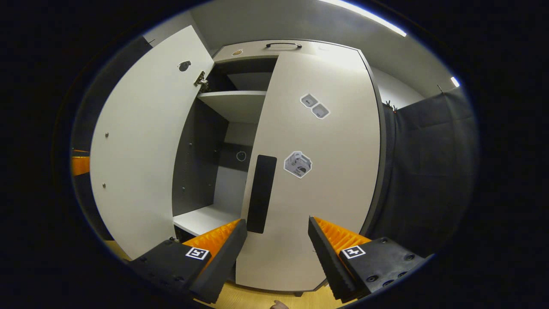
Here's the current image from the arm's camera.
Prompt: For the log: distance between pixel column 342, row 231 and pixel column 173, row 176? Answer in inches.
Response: Around 16.5in

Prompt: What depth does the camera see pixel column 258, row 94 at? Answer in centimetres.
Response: Around 32.7cm

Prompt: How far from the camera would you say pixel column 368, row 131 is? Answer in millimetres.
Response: Around 225mm

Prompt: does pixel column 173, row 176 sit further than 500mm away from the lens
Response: No

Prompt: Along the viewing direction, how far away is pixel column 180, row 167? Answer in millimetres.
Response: Around 344mm

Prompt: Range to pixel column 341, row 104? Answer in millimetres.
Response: Around 236mm

